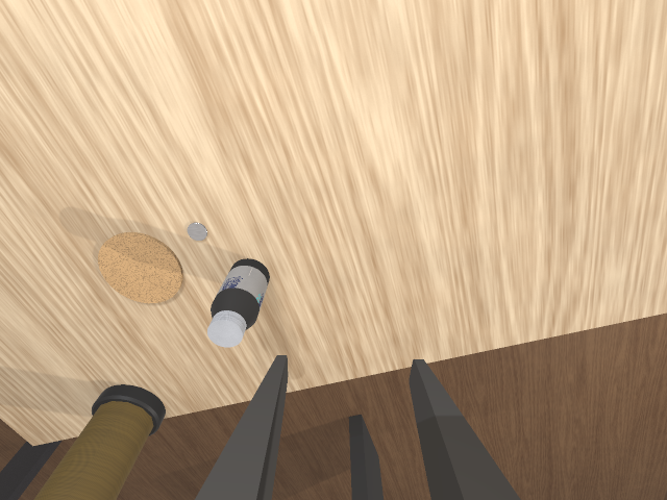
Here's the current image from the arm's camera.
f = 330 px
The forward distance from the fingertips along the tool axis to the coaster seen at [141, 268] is 205 mm.
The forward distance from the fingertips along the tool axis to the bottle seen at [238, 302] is 138 mm.
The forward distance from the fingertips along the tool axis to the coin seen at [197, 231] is 207 mm.
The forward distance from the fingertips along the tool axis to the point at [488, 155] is 208 mm.
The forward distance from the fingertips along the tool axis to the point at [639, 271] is 209 mm.
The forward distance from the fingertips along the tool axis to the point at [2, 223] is 209 mm.
